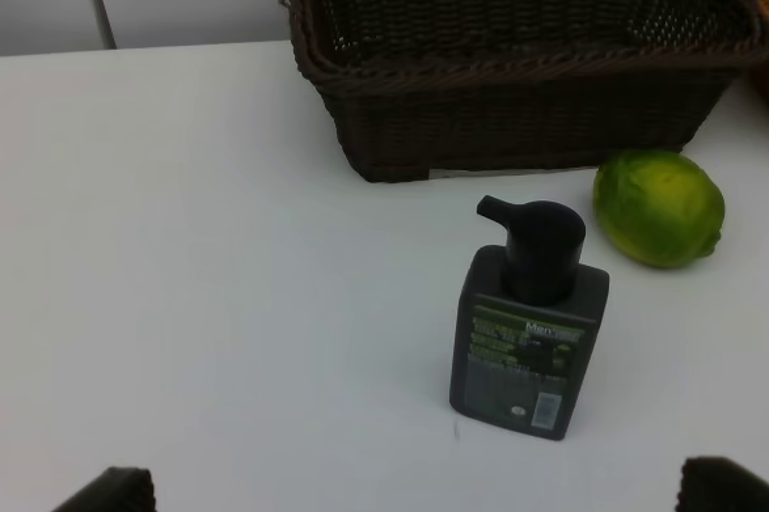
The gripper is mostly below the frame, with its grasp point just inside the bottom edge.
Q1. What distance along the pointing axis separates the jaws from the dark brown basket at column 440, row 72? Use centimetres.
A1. Approx. 36.8 centimetres

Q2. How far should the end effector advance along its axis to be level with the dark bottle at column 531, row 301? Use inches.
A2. Approx. 8.4 inches

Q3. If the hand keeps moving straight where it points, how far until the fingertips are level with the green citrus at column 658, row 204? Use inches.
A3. Approx. 13.4 inches

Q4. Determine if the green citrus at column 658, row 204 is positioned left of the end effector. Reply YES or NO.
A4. NO

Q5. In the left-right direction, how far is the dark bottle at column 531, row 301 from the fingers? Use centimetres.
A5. Right 5.8 centimetres

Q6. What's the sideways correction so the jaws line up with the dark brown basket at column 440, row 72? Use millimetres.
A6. Right 26 millimetres

